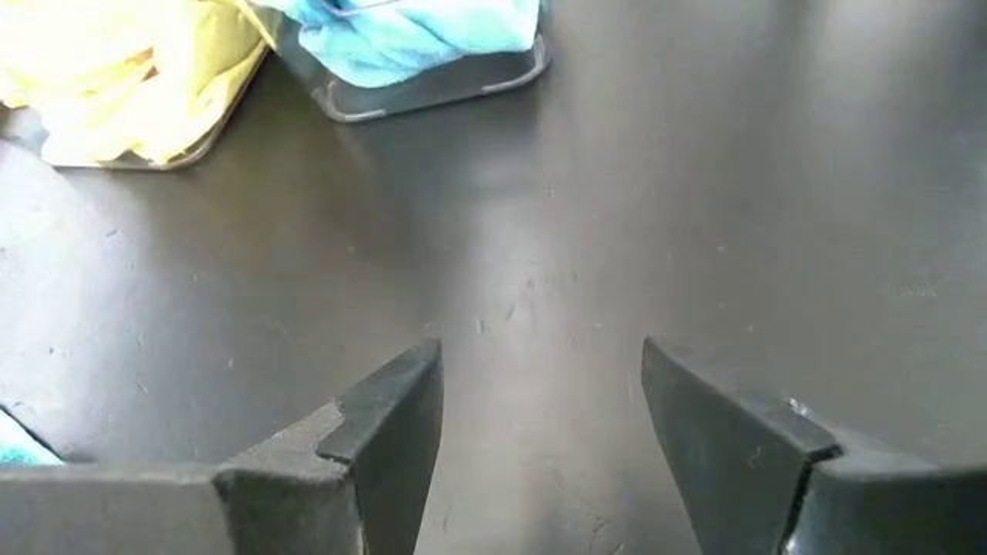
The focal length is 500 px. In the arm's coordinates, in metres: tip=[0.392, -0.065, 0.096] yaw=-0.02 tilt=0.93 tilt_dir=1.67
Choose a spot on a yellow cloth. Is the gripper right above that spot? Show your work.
Yellow cloth: pixel (128, 68)
Spot straight below the gripper: (566, 466)
Error right in the picture ≈ -0.231 m
Error up in the picture ≈ 0.215 m
Picture right, in the arm's axes = (cos(yaw), sin(yaw)) = (cos(-0.02), sin(-0.02)) = (1.000, -0.020)
Picture up, in the arm's axes = (-sin(yaw), cos(yaw)) = (0.020, 1.000)
Move = error right * picture right + error up * picture up = -0.231 * (1.000, -0.020) + 0.215 * (0.020, 1.000) = (-0.227, 0.220) m
Goal = tip + move = (0.392, -0.065) + (-0.227, 0.220) = (0.165, 0.155) m
Distance to move = sqrt((-0.227)^2 + 0.220^2) = 0.316 m
Lined up (within 0.02 m)? 0.316 >= 0.02, so no
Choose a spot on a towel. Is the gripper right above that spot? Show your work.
Towel: pixel (378, 45)
Spot straight below the gripper: (566, 466)
Error right in the picture ≈ -0.084 m
Error up in the picture ≈ 0.217 m
Picture right, in the arm's axes = (cos(yaw), sin(yaw)) = (cos(-0.02), sin(-0.02)) = (1.000, -0.020)
Picture up, in the arm's axes = (-sin(yaw), cos(yaw)) = (0.020, 1.000)
Move = error right * picture right + error up * picture up = -0.084 * (1.000, -0.020) + 0.217 * (0.020, 1.000) = (-0.080, 0.219) m
Goal = tip + move = (0.392, -0.065) + (-0.080, 0.219) = (0.312, 0.154) m
Distance to move = sqrt((-0.080)^2 + 0.219^2) = 0.233 m
Lined up (within 0.02 m)? 0.233 >= 0.02, so no
